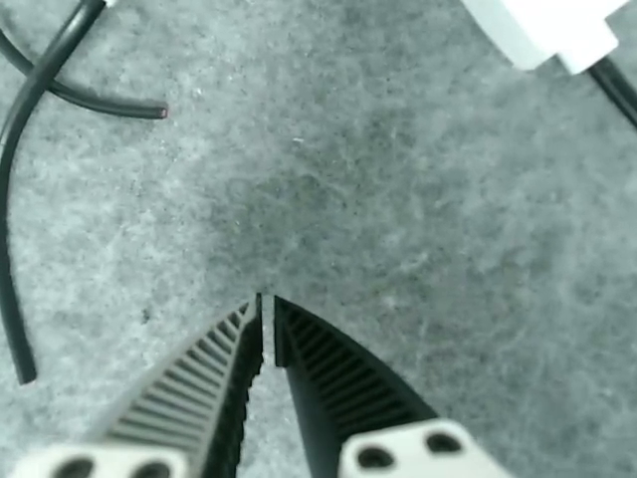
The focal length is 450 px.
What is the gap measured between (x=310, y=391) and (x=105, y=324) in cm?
6.3

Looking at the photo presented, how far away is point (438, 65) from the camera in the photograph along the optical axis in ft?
0.34

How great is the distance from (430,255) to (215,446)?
6.4 cm

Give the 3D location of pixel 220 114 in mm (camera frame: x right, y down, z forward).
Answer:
(-21, -30, 111)

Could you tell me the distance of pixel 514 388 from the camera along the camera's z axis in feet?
0.36

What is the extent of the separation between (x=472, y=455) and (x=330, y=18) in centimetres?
9.3

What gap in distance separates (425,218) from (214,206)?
2.06 inches

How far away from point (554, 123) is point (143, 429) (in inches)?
4.18

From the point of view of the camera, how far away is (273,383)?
0.389ft

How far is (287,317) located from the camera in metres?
0.11

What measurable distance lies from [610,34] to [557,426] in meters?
0.09

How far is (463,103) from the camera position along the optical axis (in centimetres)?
10.5

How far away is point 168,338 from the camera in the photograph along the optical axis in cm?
11.9

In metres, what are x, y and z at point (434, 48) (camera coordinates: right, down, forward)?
(0.029, -0.043, 0.104)

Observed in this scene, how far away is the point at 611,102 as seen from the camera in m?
0.10

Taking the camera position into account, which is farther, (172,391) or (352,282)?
(352,282)

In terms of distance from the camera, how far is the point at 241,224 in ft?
0.37

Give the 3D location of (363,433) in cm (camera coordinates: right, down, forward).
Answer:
(0.9, 3.4, 7.7)

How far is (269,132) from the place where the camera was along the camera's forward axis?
0.11 meters

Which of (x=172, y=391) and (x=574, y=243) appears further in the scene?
(x=574, y=243)

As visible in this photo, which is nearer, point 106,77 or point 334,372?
point 334,372
